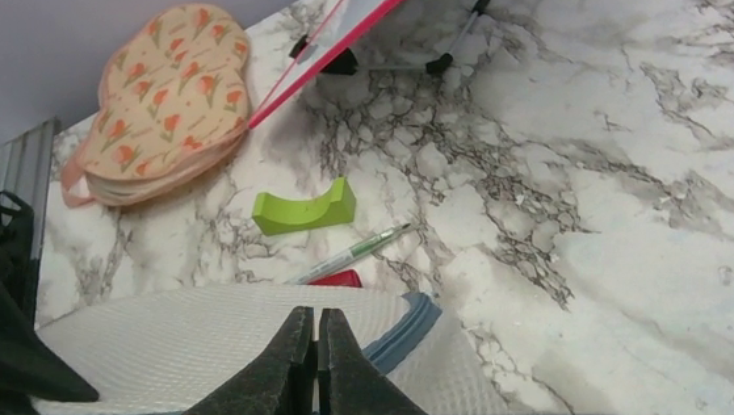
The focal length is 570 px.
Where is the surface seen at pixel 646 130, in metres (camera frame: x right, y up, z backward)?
(0.188, 0.051, -0.395)

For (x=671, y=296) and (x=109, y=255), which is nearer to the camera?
(x=671, y=296)

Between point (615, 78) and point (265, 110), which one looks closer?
point (615, 78)

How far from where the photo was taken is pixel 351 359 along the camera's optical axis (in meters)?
0.103

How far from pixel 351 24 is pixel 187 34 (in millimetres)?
380

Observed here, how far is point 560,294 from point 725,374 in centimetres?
8.9

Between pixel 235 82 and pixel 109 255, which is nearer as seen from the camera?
pixel 109 255

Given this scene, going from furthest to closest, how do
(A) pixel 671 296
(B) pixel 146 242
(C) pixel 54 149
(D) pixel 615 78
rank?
(C) pixel 54 149, (B) pixel 146 242, (D) pixel 615 78, (A) pixel 671 296

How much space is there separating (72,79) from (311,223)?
1.570 feet

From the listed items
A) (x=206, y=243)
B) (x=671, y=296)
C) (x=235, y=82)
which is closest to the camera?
(x=671, y=296)

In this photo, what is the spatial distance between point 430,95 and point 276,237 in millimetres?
182

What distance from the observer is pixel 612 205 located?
0.363 metres

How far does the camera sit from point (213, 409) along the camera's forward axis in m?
0.079

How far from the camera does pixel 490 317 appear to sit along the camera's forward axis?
1.108ft

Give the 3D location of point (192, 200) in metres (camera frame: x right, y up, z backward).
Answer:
(-0.161, 0.006, -0.518)

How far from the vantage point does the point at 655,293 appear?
31.4 centimetres

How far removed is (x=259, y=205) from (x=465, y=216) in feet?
0.519

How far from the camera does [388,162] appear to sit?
0.462 m

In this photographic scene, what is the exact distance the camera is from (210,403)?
8.2 cm

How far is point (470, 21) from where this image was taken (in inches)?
21.71

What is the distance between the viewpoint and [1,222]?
590 millimetres

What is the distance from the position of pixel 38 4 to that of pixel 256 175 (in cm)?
38.7

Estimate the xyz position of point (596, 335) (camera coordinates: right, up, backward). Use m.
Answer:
(0.124, -0.070, -0.309)
